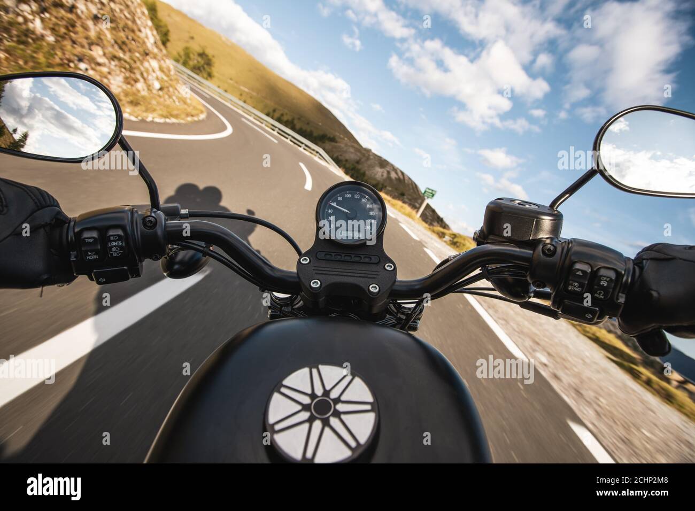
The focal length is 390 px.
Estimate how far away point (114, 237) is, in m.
0.41
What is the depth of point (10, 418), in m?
0.60
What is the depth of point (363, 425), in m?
0.32
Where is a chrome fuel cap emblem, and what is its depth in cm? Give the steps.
Position in the image: (322, 415)
Edge pixels: (264, 422), (377, 411)
Size in the image = √((377 - 264)² + (422 - 411)²) = 114 px
Physical size ≈ 9.3 cm
Depth = focal length × physical size / size in the image = 390 × 9.3 / 114 = 31.8 cm
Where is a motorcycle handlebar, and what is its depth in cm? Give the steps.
Position in the image: (291, 279)
Edge pixels: (169, 240), (527, 262)
Size in the image = √((527 - 169)² + (262 - 240)²) = 359 px
Physical size ≈ 44.0 cm
Depth = focal length × physical size / size in the image = 390 × 44.0 / 359 = 47.8 cm
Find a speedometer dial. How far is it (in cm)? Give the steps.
Position in the image: (351, 213)
Edge pixels: (316, 214), (384, 212)
Size in the image = √((384 - 316)² + (214 - 212)²) = 68 px
Physical size ≈ 10.0 cm
Depth = focal length × physical size / size in the image = 390 × 10.0 / 68 = 57.4 cm
